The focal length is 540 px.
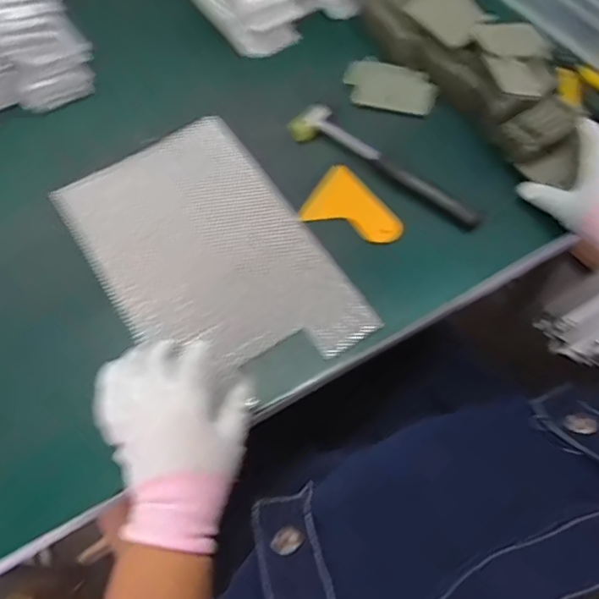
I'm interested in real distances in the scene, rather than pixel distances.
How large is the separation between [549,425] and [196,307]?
342mm

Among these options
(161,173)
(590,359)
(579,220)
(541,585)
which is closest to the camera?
(541,585)

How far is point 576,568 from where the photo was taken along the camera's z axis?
9.03 inches

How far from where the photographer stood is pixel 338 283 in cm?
53.6

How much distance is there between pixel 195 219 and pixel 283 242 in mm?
99

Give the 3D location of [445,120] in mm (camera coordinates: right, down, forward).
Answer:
(171, -210, 634)

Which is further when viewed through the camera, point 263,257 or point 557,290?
point 557,290

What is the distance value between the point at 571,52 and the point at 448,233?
0.322m

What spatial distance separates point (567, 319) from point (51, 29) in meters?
0.682

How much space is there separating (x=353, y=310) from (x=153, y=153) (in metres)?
0.273

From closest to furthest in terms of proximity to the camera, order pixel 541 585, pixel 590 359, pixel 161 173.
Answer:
pixel 541 585 → pixel 161 173 → pixel 590 359

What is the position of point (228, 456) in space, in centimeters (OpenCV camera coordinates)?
(-5.2, 11.6, 40.0)

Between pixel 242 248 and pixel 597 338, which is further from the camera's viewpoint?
pixel 597 338

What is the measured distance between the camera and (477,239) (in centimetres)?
55.1

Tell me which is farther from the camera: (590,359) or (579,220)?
(590,359)

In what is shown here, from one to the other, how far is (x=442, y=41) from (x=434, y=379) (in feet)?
1.263

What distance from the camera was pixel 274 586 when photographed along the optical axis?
23.9 centimetres

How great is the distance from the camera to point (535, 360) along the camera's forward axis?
71.0 centimetres

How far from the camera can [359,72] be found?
2.159ft

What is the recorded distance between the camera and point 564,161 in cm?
55.2

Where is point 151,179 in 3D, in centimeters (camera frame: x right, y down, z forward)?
(-15.9, -12.8, 58.0)

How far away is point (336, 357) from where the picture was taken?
504 millimetres

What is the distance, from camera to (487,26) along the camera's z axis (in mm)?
613
